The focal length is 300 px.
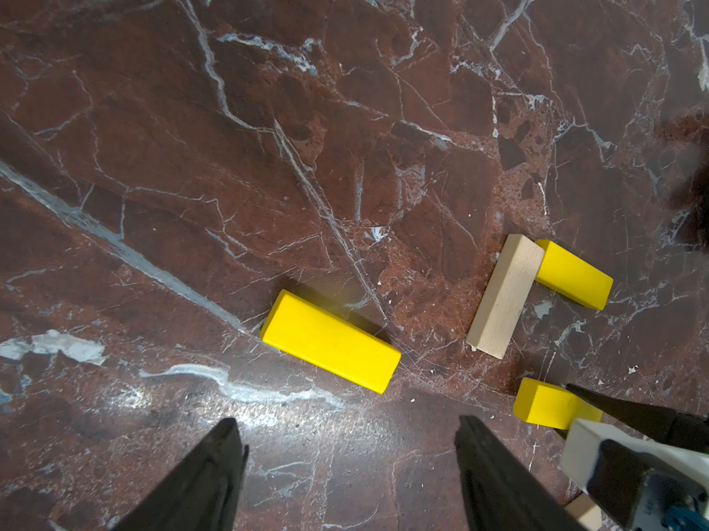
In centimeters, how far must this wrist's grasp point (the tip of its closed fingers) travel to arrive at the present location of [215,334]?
11.6

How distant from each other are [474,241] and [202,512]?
222mm

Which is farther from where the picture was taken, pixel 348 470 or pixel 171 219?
pixel 348 470

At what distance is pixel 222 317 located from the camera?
0.177 m

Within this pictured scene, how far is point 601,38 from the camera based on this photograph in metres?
0.258

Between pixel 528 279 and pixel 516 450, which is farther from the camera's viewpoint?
pixel 516 450

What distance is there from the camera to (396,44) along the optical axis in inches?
7.73

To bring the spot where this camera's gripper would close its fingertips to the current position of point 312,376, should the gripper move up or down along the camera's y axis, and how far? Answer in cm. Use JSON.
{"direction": "down", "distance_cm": 2.0}

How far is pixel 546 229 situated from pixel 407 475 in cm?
22.4

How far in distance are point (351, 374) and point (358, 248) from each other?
77 mm

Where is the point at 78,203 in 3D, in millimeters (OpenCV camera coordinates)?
(-140, -29, 148)

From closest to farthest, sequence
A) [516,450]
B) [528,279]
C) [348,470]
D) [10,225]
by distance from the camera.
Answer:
1. [10,225]
2. [348,470]
3. [528,279]
4. [516,450]

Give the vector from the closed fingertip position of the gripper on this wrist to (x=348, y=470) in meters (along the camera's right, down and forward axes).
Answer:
(-0.003, 0.090, 0.123)

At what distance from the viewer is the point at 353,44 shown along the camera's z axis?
7.35 inches

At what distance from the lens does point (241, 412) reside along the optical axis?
187 millimetres

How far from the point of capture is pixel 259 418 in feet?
0.628

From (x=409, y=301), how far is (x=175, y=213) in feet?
0.522

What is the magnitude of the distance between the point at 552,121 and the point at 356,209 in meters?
0.188

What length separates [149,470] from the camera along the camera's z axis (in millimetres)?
172

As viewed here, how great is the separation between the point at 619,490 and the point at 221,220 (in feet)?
0.791

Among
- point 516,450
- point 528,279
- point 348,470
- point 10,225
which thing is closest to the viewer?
point 10,225

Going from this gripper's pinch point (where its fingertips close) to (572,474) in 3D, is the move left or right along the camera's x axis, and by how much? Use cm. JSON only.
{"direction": "right", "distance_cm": 12.1}

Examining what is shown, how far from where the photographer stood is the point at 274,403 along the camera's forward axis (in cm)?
19.4

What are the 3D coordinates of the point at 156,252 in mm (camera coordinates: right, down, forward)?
(-109, -7, 162)

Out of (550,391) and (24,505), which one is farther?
(550,391)

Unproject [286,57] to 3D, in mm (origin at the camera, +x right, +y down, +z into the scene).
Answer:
(-40, -115, 174)

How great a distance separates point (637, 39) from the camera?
0.895 feet
